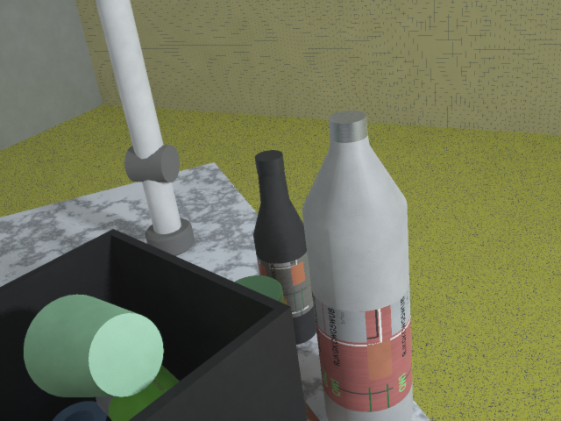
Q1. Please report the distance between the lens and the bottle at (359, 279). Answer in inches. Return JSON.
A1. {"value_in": 19.3}

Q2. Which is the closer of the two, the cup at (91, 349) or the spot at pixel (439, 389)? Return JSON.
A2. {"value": "cup at (91, 349)"}

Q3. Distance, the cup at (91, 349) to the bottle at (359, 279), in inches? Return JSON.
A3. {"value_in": 8.4}

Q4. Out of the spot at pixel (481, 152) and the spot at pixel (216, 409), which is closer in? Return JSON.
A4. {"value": "spot at pixel (216, 409)"}

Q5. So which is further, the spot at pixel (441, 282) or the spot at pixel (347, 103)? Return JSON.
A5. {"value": "spot at pixel (347, 103)"}

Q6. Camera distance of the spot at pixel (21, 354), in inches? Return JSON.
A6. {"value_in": 23.7}

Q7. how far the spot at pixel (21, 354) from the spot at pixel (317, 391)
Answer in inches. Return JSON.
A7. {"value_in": 12.0}

